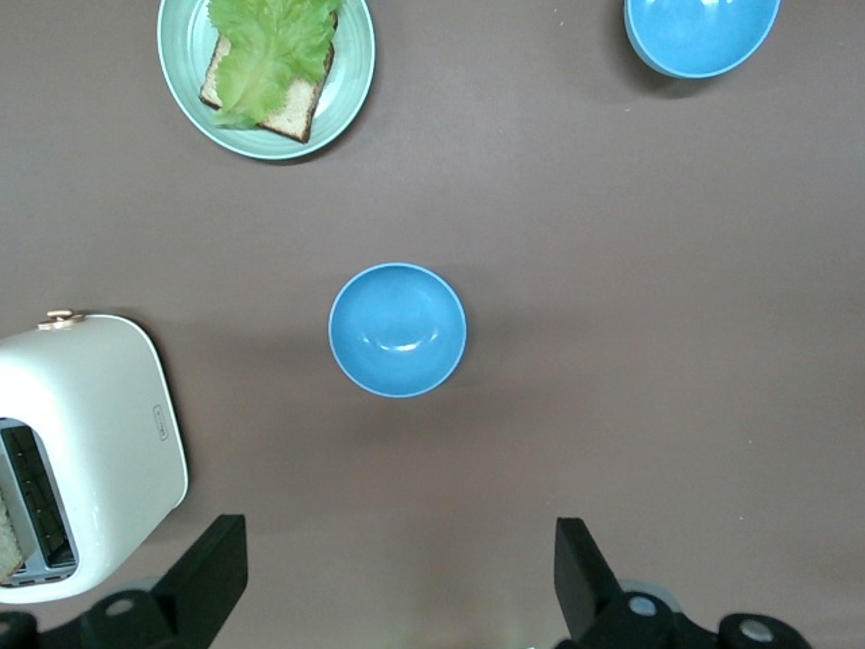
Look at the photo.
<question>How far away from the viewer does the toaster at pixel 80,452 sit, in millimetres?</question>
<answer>423 mm.</answer>
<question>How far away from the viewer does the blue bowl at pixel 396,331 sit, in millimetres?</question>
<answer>553 mm.</answer>
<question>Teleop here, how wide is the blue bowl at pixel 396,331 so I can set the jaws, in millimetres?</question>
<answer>136 mm.</answer>
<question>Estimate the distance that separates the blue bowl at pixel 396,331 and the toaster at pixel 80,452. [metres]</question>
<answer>0.297 m.</answer>
